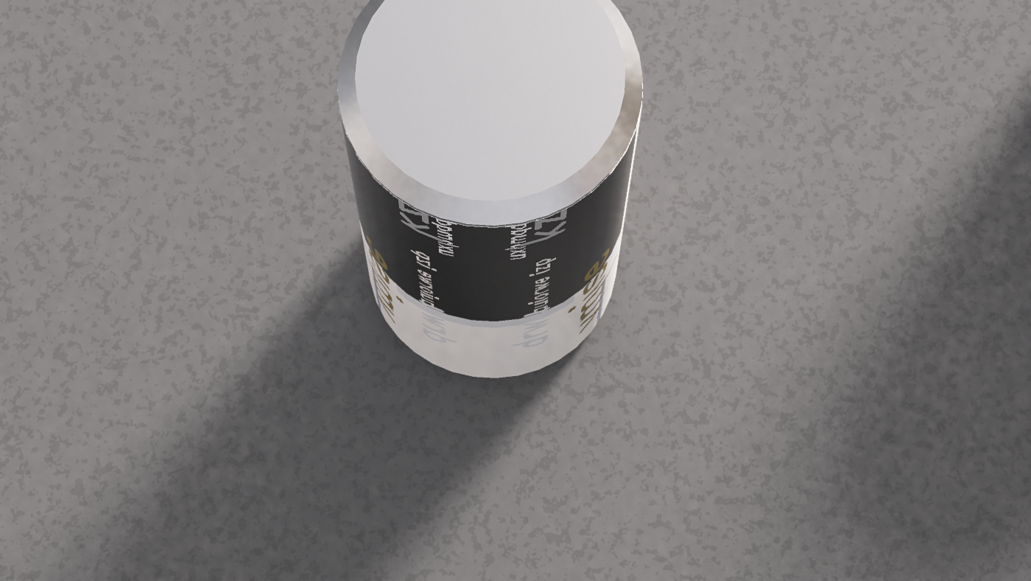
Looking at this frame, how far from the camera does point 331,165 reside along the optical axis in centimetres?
57.4

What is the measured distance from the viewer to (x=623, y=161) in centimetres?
45.2

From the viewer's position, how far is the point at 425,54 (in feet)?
1.478

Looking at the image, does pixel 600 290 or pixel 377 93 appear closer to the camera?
pixel 377 93

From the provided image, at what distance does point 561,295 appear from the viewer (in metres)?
0.499

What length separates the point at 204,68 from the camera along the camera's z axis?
1.912ft

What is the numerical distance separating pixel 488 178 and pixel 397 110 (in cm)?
2.5

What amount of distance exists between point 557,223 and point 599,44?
39 mm

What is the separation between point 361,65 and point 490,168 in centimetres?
3.6

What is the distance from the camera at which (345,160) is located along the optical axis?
1.883ft

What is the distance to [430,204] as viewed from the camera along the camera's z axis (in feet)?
1.450

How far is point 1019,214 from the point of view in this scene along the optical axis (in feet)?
1.871

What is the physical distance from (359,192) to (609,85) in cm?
6.6

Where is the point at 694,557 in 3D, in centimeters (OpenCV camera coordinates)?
(4.6, 6.9, 53.9)

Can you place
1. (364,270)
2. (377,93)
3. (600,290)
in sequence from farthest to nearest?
(364,270), (600,290), (377,93)

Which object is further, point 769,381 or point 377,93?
point 769,381

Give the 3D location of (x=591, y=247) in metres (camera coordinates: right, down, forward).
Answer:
(0.018, -0.010, 0.483)

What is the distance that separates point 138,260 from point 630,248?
132 mm

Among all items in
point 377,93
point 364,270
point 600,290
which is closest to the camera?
point 377,93

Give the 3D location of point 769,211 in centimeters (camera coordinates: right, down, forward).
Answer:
(6.9, -2.1, 57.0)

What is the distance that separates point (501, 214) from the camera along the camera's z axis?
0.441m

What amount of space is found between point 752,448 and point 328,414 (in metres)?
0.111
